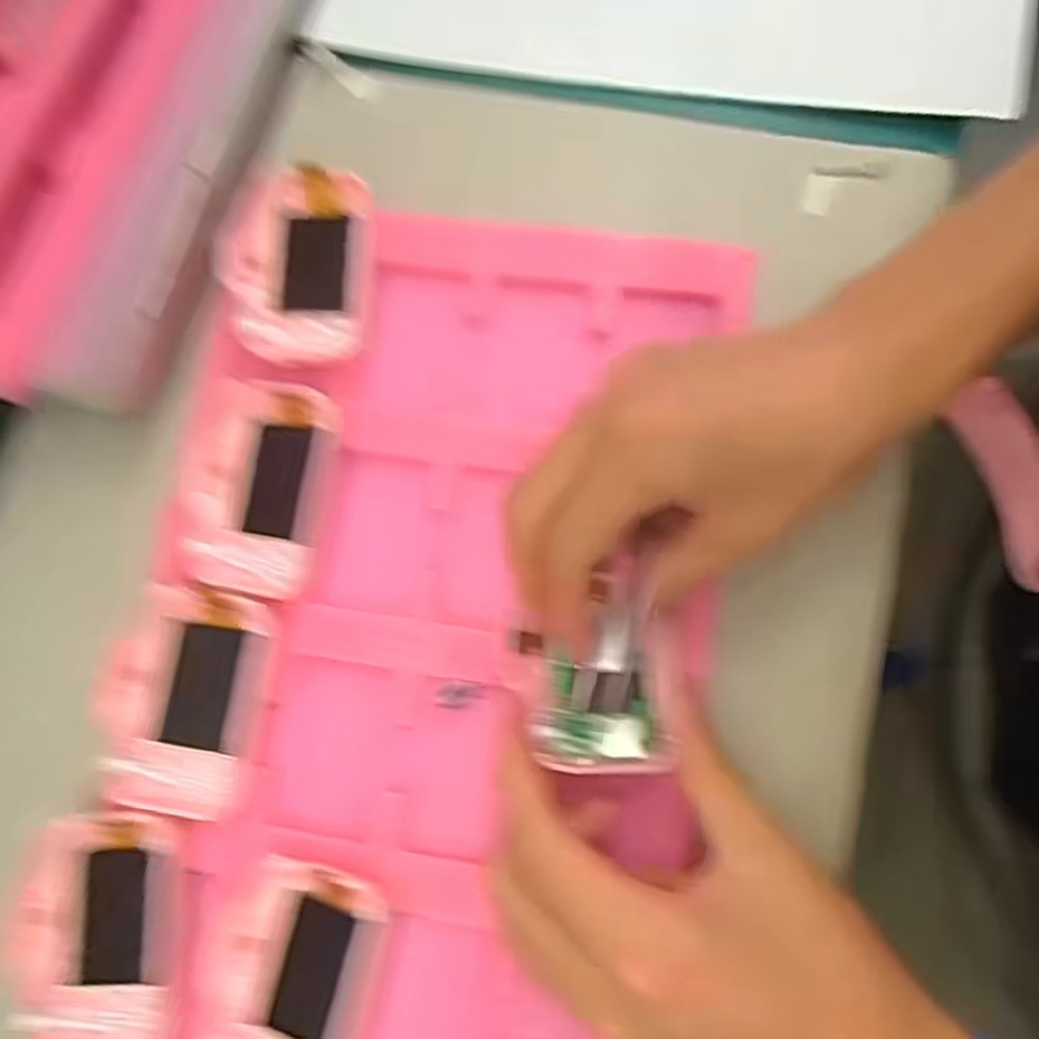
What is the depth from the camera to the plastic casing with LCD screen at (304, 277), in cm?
37.0
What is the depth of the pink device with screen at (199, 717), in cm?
33.3
